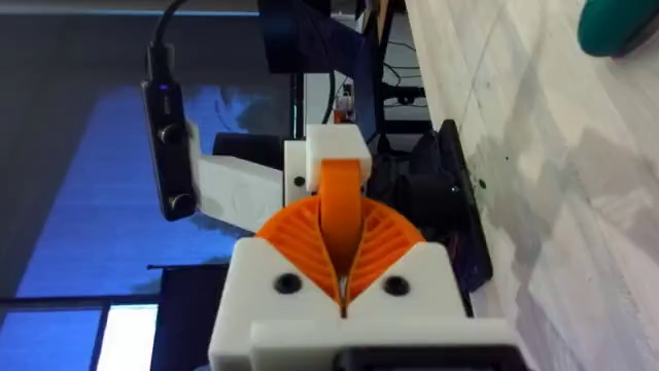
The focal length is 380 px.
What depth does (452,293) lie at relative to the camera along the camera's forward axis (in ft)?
0.35

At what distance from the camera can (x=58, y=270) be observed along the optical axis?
2.12 meters

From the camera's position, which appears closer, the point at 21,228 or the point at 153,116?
the point at 153,116

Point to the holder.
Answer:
[332, 145]

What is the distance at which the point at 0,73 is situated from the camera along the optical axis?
8.524 ft

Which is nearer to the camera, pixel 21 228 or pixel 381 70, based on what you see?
pixel 381 70

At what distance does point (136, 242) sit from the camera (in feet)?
7.24

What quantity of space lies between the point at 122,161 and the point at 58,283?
0.79 m

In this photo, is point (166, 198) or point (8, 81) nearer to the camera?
point (166, 198)

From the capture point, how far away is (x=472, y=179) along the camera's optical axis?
41.1cm

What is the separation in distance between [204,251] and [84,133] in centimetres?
116.1

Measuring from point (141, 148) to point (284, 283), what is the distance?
2647mm

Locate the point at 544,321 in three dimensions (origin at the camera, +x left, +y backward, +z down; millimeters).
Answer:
(-160, -286, 107)

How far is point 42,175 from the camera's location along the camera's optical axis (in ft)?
7.65

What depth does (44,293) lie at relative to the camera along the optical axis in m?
2.08

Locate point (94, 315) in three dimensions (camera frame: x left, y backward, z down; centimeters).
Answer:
(130.2, -204.1, 73.8)

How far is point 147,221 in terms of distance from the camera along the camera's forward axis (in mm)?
2259

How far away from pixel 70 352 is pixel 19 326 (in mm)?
331
